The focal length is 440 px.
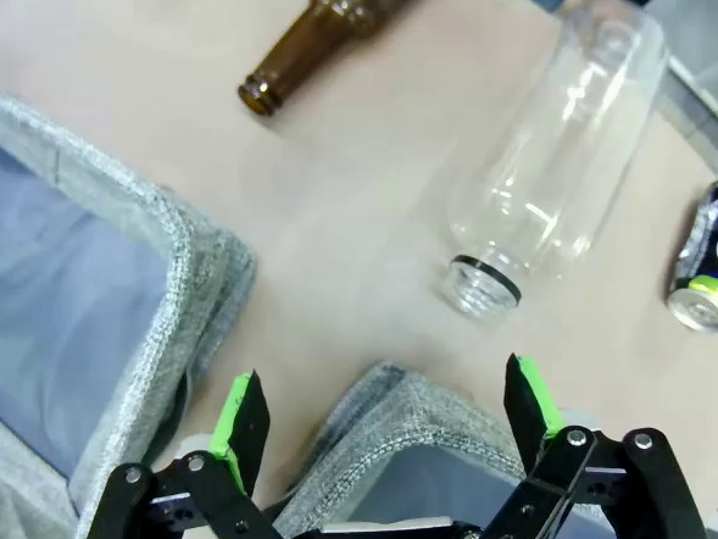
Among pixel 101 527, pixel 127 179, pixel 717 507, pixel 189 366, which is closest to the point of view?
pixel 101 527

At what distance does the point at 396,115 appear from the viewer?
25.9 cm

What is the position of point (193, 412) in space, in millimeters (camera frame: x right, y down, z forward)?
(-95, 82, 234)

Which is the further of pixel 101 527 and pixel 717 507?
pixel 717 507

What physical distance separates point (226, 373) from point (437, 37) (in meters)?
0.250

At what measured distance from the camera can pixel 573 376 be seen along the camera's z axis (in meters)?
0.256

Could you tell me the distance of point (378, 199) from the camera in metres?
0.254

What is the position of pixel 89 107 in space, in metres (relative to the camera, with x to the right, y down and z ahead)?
(-0.178, -0.106, 0.242)

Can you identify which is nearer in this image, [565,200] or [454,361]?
[565,200]

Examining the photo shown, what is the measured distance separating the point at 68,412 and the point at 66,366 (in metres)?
0.029

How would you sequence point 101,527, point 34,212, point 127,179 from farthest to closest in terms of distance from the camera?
1. point 34,212
2. point 127,179
3. point 101,527

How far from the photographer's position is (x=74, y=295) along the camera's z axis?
22.8 cm

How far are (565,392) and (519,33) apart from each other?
24.9 cm

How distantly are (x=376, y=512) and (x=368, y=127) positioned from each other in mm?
228

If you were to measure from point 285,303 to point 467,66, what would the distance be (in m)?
0.190

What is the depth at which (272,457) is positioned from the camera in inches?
9.27

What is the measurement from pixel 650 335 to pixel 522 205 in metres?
0.156

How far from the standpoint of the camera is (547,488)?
0.250 ft

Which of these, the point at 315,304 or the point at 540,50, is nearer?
the point at 315,304

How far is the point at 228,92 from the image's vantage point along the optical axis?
25.1 cm

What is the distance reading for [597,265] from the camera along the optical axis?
0.867 feet

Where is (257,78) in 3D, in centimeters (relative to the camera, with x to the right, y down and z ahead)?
(-5.6, -10.6, 22.8)

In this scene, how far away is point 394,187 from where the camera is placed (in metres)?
0.255
